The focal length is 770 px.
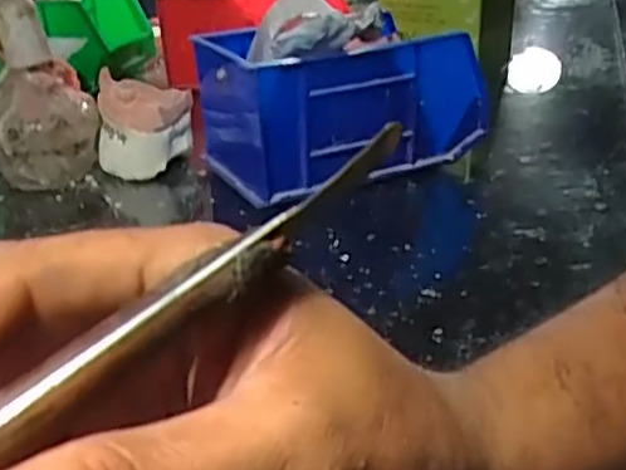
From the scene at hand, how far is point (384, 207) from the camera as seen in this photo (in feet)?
1.491

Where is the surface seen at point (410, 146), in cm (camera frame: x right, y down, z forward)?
(6.3, -5.8, 50.1)

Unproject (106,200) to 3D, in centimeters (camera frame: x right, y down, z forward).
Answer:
(-13.5, -2.3, 50.0)

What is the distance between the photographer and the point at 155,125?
1.642ft

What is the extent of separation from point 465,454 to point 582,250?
0.265m

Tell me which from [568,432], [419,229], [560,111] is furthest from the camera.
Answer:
[560,111]

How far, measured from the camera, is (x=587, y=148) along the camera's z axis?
533mm

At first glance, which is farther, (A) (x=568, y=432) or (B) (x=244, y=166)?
(B) (x=244, y=166)

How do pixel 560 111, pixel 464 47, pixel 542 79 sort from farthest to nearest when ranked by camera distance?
pixel 542 79, pixel 560 111, pixel 464 47

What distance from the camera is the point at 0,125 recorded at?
1.565 ft

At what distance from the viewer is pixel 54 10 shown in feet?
2.226

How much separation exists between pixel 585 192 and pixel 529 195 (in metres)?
0.032

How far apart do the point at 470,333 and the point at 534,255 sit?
0.085 metres

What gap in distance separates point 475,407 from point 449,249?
0.771ft

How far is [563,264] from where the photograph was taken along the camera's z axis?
389 mm

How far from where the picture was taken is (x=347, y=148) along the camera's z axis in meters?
0.473

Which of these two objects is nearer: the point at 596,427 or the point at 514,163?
the point at 596,427

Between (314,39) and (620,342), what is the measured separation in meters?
0.308

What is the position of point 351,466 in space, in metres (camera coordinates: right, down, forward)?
(0.007, 0.040, 0.132)

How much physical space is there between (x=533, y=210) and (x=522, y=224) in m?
0.025

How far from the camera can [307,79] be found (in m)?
0.445

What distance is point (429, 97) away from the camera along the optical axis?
49.5 cm

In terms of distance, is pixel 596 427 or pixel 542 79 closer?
pixel 596 427
